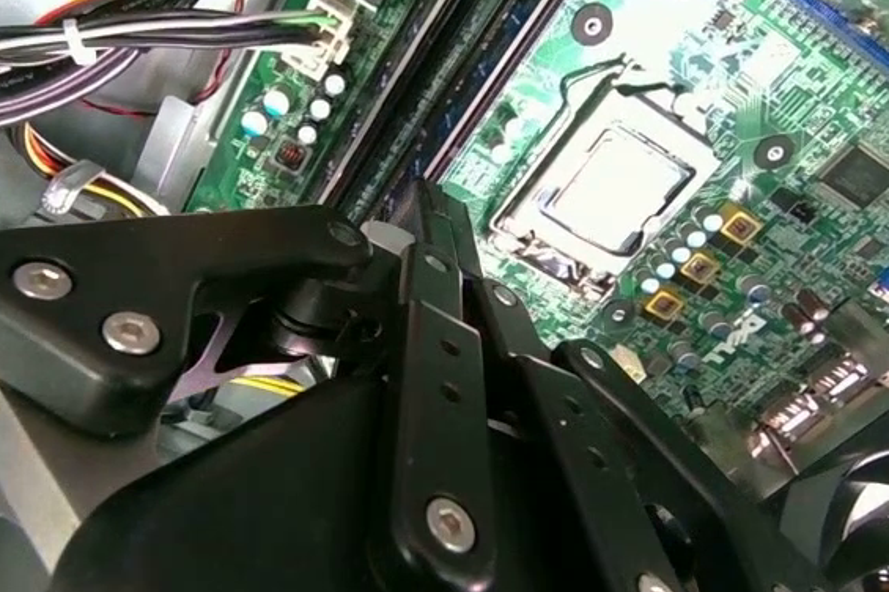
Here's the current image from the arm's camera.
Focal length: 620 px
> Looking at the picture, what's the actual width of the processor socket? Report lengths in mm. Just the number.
66
